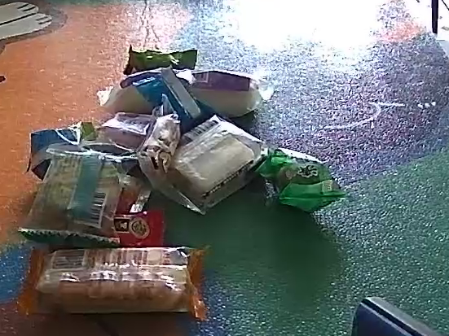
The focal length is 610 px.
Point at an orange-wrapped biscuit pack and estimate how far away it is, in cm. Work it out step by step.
Location: (115, 281)
Edge pixels: (111, 312), (114, 248)
Size in pixels = √((114 - 111)² + (312 - 248)²) = 64 px
True size ≈ 3.7 cm
Depth = focal length × true size / size in pixels = 610 × 3.7 / 64 = 35.3 cm
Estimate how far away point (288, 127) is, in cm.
46.3
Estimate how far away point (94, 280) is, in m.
0.33
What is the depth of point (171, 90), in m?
0.44
